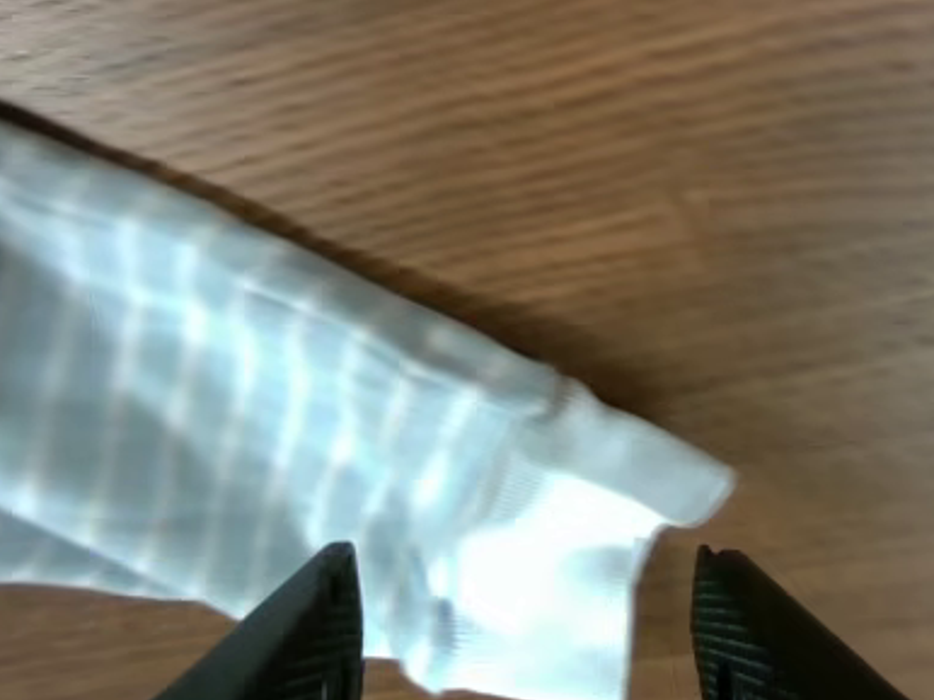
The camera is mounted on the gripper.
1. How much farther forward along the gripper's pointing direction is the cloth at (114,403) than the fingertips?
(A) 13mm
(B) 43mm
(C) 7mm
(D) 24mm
B
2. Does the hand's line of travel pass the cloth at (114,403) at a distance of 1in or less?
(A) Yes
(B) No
B
